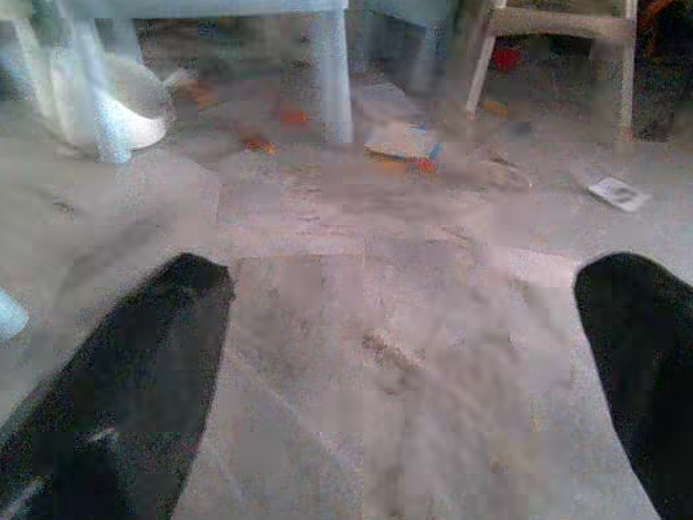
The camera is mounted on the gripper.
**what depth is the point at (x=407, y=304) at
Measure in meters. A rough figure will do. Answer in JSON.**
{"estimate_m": 1.12}

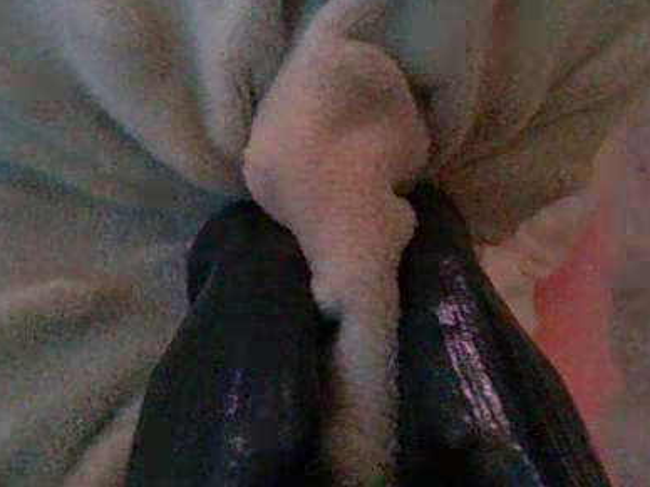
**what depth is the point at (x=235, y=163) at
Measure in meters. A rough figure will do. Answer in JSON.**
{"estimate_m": 0.08}

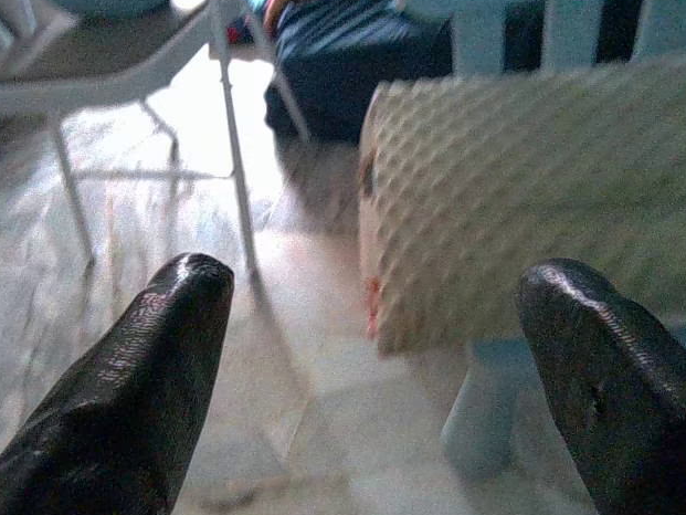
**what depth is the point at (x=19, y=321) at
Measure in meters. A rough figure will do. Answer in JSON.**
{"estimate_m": 0.92}

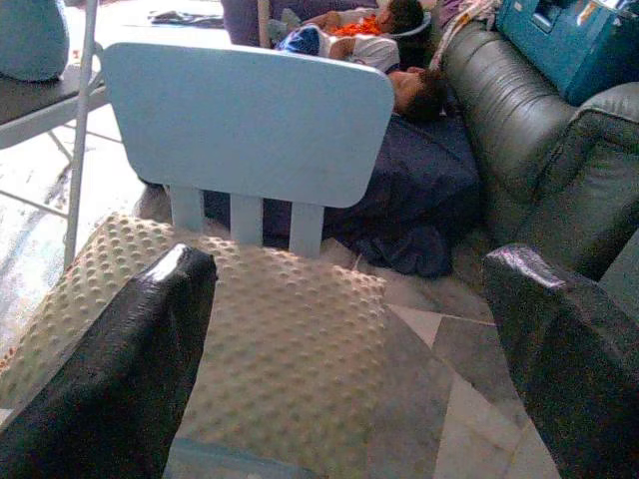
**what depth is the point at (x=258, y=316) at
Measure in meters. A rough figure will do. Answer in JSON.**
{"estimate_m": 0.47}

